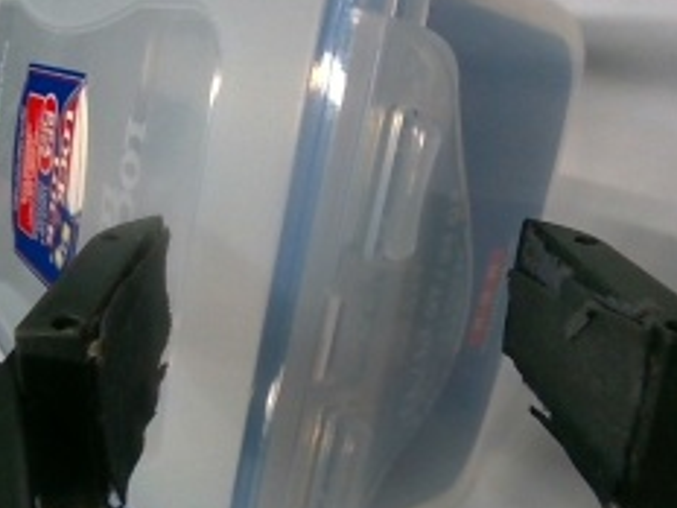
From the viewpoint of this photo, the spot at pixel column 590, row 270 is 0.082 meters away.
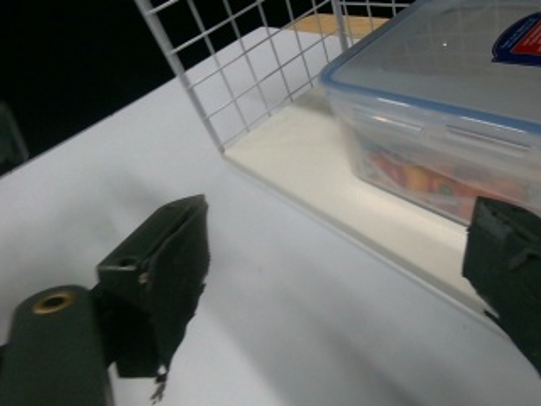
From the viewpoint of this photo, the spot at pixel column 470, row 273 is 0.091 meters away.
